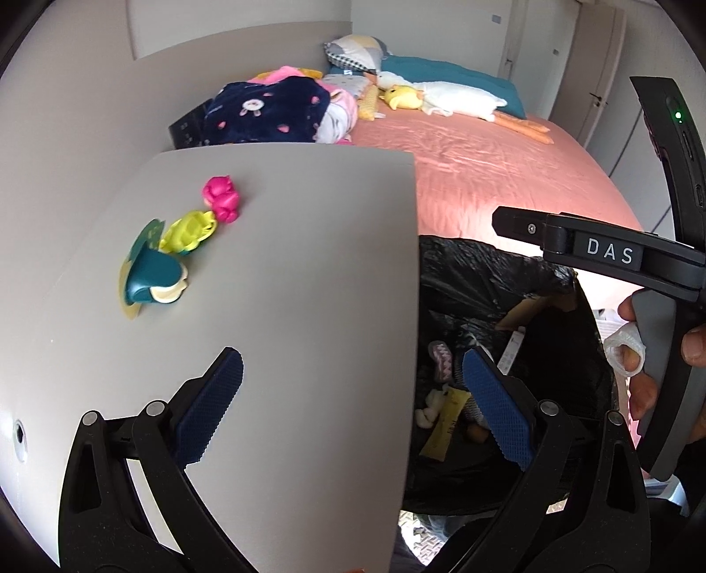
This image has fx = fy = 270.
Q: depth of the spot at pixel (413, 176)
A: 34.2 cm
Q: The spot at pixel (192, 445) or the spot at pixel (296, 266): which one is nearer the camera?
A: the spot at pixel (192, 445)
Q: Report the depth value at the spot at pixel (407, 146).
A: 94.2 cm
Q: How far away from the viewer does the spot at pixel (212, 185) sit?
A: 26.3 cm
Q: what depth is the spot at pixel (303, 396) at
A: 18.0 cm
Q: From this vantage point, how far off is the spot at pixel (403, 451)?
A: 15.9 cm
